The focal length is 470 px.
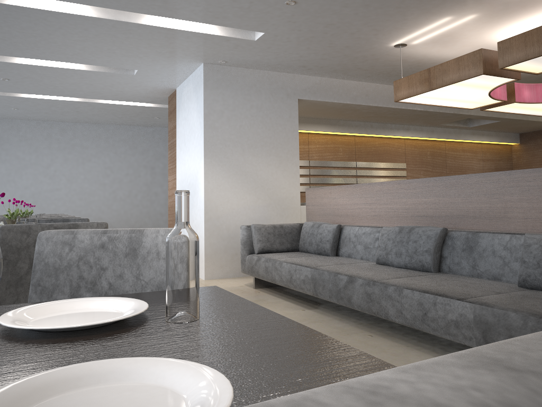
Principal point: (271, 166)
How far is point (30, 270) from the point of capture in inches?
66.9

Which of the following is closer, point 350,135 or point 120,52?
point 120,52

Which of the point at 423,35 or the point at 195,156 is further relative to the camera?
the point at 195,156

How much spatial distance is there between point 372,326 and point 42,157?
762 cm

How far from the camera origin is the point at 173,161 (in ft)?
22.0

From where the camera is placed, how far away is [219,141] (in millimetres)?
5486

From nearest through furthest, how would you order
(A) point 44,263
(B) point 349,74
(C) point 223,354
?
(C) point 223,354, (A) point 44,263, (B) point 349,74

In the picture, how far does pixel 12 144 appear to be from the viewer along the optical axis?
8.58 meters

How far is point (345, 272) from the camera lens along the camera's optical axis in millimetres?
3267

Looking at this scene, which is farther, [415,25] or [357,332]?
[415,25]

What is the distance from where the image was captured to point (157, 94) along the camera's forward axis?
693 centimetres

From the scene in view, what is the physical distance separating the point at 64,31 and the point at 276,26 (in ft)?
6.58

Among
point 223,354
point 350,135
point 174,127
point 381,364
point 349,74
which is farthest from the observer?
point 350,135

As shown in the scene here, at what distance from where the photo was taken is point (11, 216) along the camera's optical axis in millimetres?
3634

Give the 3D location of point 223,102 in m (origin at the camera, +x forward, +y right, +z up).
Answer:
(5.55, -0.57, 0.76)

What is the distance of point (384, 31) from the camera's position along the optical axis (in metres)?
4.60

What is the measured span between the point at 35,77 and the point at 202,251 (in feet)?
10.2

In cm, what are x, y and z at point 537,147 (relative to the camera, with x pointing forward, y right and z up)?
(903, 514, 37)

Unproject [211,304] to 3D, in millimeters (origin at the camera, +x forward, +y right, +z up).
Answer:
(833, -106, -245)

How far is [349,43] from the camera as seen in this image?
4.91 meters

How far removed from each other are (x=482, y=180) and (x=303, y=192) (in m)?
4.34

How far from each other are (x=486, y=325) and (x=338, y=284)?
1.21m

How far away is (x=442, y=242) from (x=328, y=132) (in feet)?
14.5
